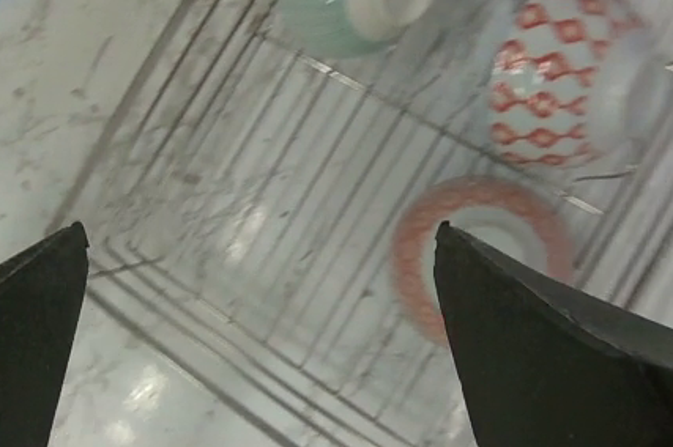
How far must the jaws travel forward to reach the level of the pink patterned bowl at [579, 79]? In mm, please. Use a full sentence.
Along the tool axis, the pink patterned bowl at [579, 79] sits beyond the tool tip by 156 millimetres.
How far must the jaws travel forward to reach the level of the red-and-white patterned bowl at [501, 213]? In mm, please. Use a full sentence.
Along the tool axis, the red-and-white patterned bowl at [501, 213] sits beyond the tool tip by 128 millimetres.
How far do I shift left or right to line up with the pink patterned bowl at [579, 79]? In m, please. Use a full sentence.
The off-center distance of the pink patterned bowl at [579, 79] from the gripper centerline is 0.165 metres right.
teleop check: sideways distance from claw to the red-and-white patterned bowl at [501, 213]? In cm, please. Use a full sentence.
The horizontal offset in the image from the tool tip to the red-and-white patterned bowl at [501, 213] is 14.1 centimetres right.
